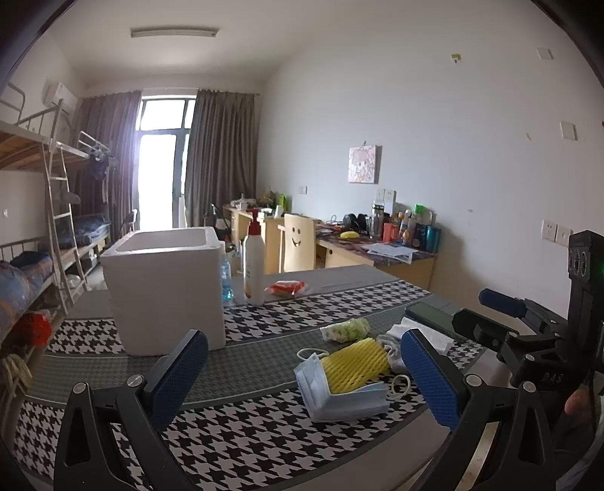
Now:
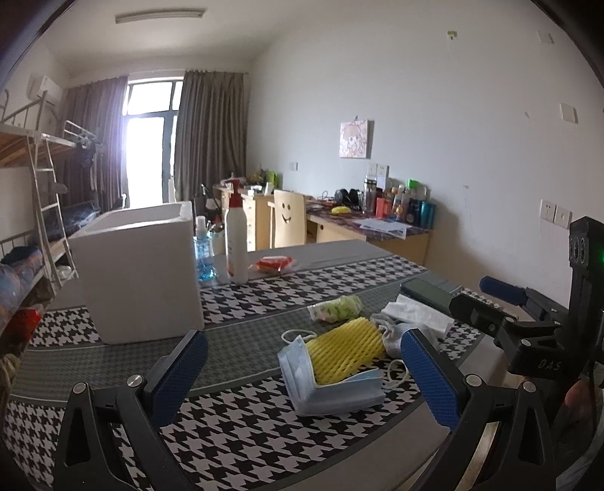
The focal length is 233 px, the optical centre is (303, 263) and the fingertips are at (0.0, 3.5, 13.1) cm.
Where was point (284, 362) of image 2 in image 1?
[300, 376]
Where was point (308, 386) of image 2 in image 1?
[323, 395]
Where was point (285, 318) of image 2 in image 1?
[300, 338]
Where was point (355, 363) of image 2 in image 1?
[363, 377]
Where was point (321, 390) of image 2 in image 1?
[334, 399]
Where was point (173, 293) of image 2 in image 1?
[200, 313]
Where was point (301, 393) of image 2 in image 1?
[316, 402]
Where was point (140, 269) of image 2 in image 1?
[170, 290]
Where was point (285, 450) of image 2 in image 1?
[301, 451]
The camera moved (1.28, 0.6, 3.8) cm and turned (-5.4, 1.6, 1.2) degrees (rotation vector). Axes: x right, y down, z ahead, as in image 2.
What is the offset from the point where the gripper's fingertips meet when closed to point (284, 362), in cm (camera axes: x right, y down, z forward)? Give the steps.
In image 1: (300, 376)
Lens distortion: too large to triangulate
Depth by eye ≈ 24.6 cm
Right of the camera ≈ -2.2 cm
Down from the camera ≈ 11.2 cm
From the fingertips = (right, down, depth) − fingertips = (-2.2, 11.2, 24.6) − (0.0, 3.5, 13.1) = (-2.2, 7.7, 11.5) cm
If I closed now, would that point be between the fingertips? no
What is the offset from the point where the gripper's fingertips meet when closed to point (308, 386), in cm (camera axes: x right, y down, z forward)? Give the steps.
In image 1: (323, 395)
Lens distortion: too large to triangulate
Depth by eye ≈ 19.4 cm
Right of the camera ≈ 0.4 cm
Down from the camera ≈ 11.4 cm
From the fingertips = (right, down, depth) − fingertips = (0.4, 11.4, 19.4) − (0.0, 3.5, 13.1) = (0.4, 7.9, 6.3) cm
If I closed now, would that point be between the fingertips? no
